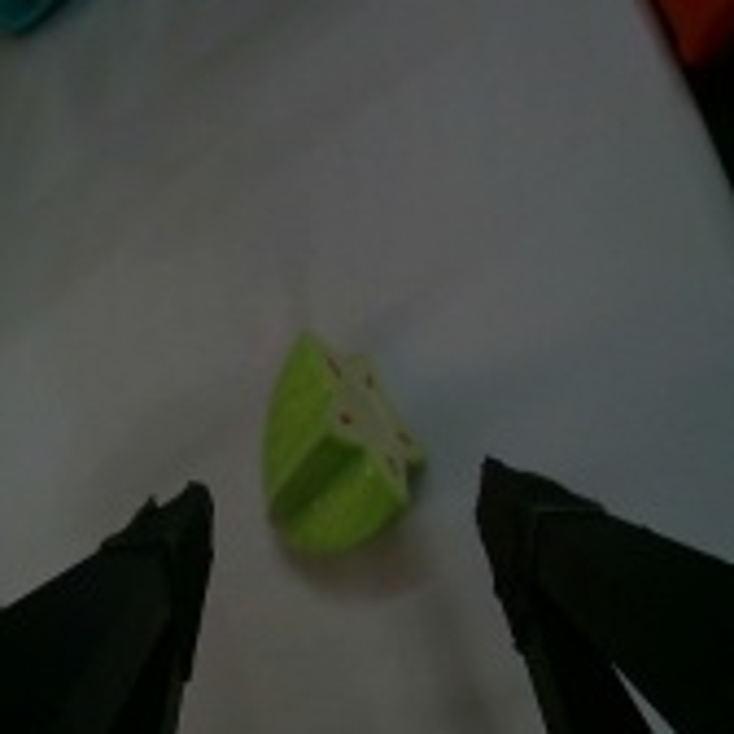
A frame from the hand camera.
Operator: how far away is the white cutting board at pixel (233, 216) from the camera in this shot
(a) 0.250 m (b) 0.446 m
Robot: a
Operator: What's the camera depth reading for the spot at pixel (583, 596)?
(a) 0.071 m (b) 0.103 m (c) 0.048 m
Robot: b
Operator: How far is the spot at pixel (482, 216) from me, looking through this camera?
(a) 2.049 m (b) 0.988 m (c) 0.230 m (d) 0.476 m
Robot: c
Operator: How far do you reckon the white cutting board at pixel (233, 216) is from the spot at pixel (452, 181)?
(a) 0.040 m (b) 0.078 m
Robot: b
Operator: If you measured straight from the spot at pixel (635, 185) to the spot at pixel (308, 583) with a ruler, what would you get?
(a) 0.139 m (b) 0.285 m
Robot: a
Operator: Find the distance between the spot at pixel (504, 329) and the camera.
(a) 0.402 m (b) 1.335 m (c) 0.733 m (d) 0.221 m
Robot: d
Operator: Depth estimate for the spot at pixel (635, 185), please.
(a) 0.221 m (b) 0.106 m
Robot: a
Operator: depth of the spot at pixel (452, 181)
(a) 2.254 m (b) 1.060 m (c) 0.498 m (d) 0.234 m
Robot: d
